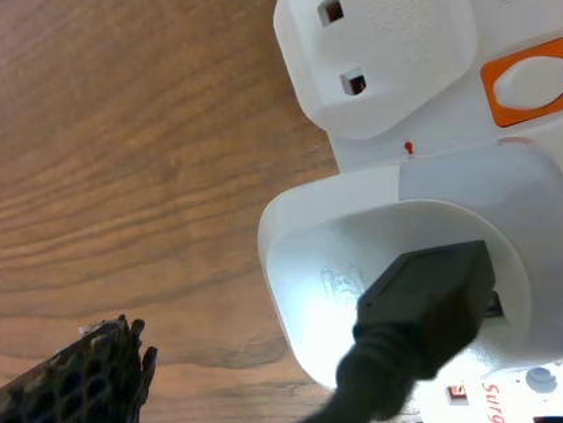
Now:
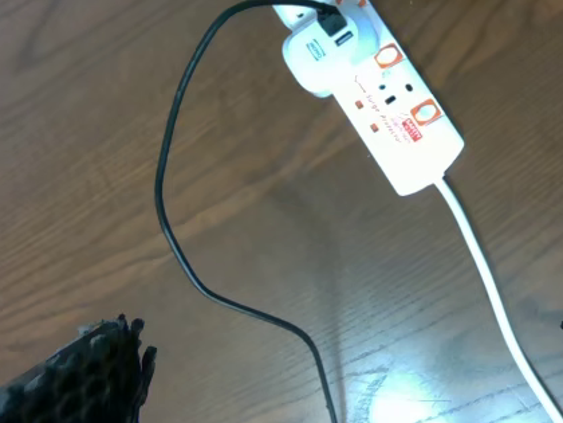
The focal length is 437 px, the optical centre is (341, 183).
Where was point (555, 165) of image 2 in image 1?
out of view
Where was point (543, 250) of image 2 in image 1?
out of view
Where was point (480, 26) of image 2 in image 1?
out of view
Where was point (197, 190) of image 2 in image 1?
hidden
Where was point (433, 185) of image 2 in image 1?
out of view
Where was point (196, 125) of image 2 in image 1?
[115, 217]
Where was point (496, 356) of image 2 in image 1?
out of view
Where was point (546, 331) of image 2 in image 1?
out of view
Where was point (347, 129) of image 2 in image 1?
hidden
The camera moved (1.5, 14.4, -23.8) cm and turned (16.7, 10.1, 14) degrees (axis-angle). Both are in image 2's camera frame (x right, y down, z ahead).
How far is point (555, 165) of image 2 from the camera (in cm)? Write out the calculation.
Same point in image 1: out of view, so can't triangulate
Estimated depth ≈ 34.0 cm
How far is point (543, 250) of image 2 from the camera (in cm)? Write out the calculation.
Same point in image 1: out of view, so can't triangulate
Estimated depth ≈ 34.2 cm
